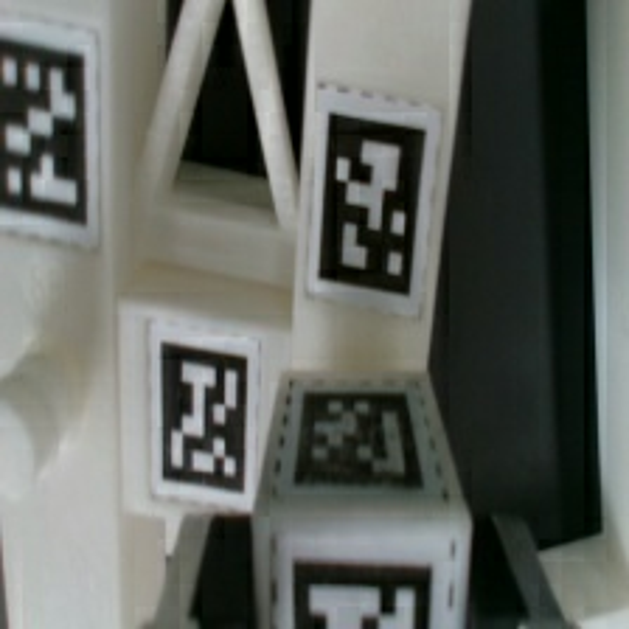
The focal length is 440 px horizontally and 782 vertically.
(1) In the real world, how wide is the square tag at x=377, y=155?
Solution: Roughly 2.4 centimetres
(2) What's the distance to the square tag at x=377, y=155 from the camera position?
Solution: Roughly 9.5 centimetres
